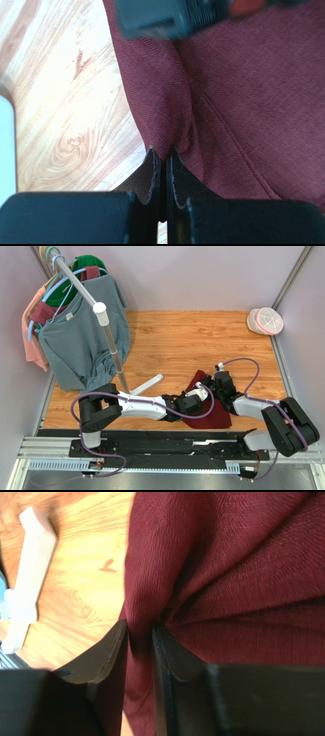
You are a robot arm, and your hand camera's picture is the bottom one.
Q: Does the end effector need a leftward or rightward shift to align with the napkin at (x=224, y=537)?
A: Right.
